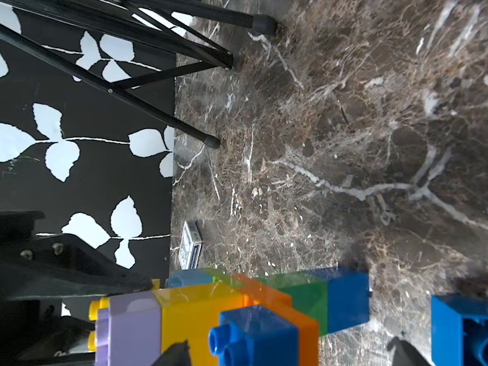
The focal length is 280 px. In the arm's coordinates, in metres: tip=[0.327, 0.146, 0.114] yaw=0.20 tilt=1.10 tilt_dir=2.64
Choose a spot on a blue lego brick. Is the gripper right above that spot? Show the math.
Blue lego brick: at (484, 336)
Going straight down, the gripper lands at: (286, 355)
Gap right in the image ≈ 0.026 m
Gap up in the image ≈ -0.001 m
Image right, in the arm's axes = (cos(yaw), sin(yaw)) = (cos(0.20), sin(0.20)) = (0.980, 0.199)
Image up, in the arm's axes = (-sin(yaw), cos(yaw)) = (-0.199, 0.980)
Move = gap right * image right + gap up * image up = 0.026 * (0.980, 0.199) + (-0.001) * (-0.199, 0.980) = (0.026, 0.004) m
Target = tip + move = (0.327, 0.146) + (0.026, 0.004) = (0.353, 0.150) m
Distance to move = sqrt(0.026^2 + 0.004^2) = 0.026 m
Lined up (within 0.02 m)? 0.026 >= 0.02, so no
